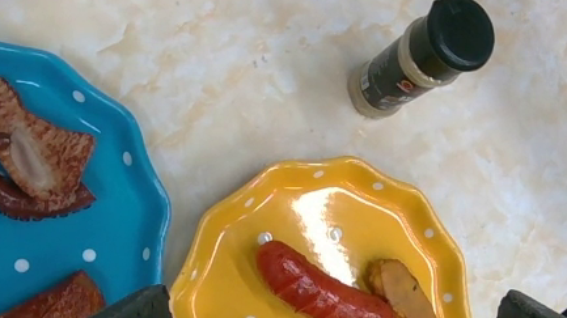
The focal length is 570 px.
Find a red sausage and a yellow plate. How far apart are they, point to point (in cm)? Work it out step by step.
Red sausage: at (351, 310), depth ≈ 33.2 cm
Yellow plate: at (339, 211), depth ≈ 36.4 cm
Offset in the image plane ≈ 6.0 cm
Depth offset = 36.4 - 33.2 = 3.2 cm
Distance = sqrt(offset in the image plane^2 + depth offset^2) = sqrt(6.0^2 + 3.2^2) = 6.8 cm
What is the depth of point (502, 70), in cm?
43.3
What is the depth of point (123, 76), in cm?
32.9
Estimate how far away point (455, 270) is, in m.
0.380
